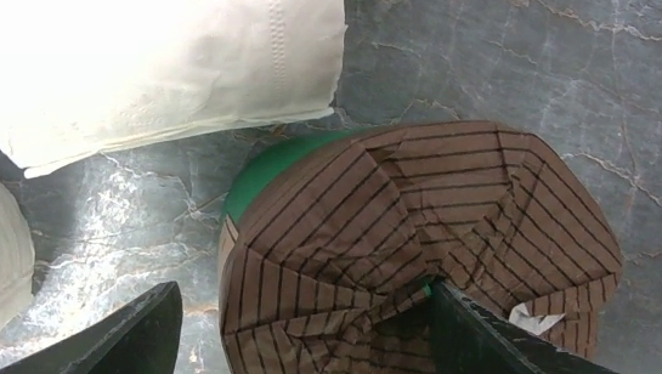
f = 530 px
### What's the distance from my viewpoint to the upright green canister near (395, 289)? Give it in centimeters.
13.7 cm.

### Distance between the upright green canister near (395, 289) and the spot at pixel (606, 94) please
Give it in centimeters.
20.5 cm.

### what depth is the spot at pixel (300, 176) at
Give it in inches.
5.5 in.

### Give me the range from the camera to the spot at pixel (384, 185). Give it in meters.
0.136 m.

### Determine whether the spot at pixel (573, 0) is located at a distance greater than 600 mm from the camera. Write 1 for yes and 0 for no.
0

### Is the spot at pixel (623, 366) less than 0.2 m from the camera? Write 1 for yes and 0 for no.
0

